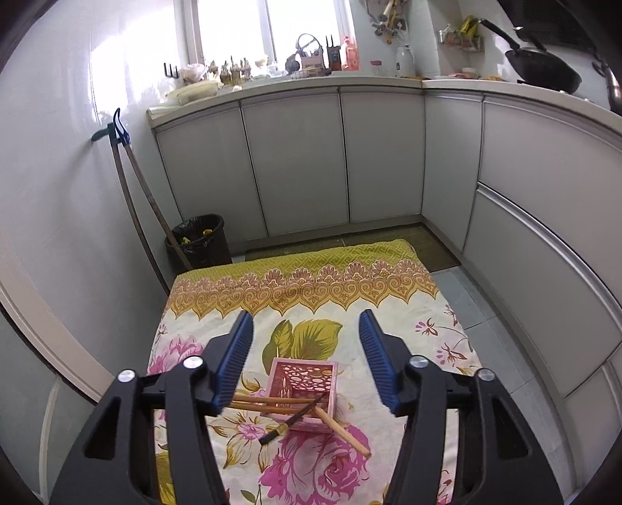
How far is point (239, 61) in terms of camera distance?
110.2 cm

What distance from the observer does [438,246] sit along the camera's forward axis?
3.498ft

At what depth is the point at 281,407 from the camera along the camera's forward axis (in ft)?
0.70

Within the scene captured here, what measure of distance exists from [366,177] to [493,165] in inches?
22.96

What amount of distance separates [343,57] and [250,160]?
987 millimetres

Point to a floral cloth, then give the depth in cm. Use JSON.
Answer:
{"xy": [408, 323], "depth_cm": 39.6}

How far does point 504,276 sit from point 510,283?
0.04 m

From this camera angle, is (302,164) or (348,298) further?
(302,164)

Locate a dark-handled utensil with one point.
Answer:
(292,422)

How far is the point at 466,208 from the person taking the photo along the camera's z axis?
780 millimetres

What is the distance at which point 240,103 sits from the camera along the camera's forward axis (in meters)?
0.79

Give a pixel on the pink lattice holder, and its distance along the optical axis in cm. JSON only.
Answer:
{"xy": [303, 392], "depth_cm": 31.7}

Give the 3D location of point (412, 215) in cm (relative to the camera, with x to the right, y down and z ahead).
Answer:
(56.8, -22.3, 118.6)

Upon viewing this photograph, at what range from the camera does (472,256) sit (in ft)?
2.60

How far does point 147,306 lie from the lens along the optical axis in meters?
0.67

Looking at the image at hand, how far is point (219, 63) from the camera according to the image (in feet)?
3.49

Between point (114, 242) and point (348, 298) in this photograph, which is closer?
point (348, 298)

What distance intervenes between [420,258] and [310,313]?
771 millimetres

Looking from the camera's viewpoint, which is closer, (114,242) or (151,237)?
(114,242)

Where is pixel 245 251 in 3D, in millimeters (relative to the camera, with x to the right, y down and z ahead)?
(-312, -28, 1207)
